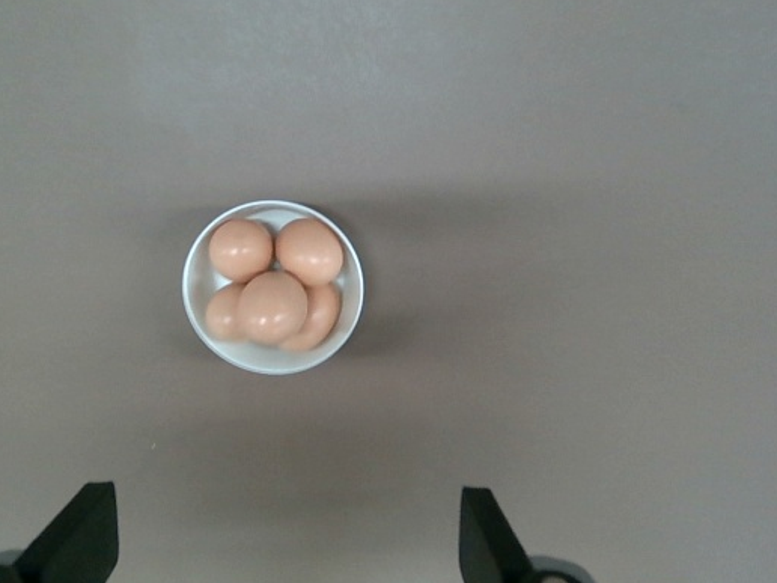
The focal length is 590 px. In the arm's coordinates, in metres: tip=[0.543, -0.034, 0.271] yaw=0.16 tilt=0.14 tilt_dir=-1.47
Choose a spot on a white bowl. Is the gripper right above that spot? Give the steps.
White bowl: at (199, 280)
Where the gripper would land: (314, 288)
Gap right in the image ≈ -0.080 m
Gap up in the image ≈ 0.003 m
Image right, in the arm's axes = (cos(yaw), sin(yaw)) = (cos(0.16), sin(0.16)) = (0.987, 0.159)
Image up, in the arm's axes = (-sin(yaw), cos(yaw)) = (-0.159, 0.987)
Move = gap right × image right + gap up × image up = -0.080 × (0.987, 0.159) + 0.003 × (-0.159, 0.987) = (-0.079, -0.010) m
Target = tip + move = (0.543, -0.034) + (-0.079, -0.010) = (0.464, -0.044) m
Distance to move = √((-0.079)² + (-0.010)²) = 0.080 m
Lined up (within 0.02 m)? 0.080 ≥ 0.02, so no
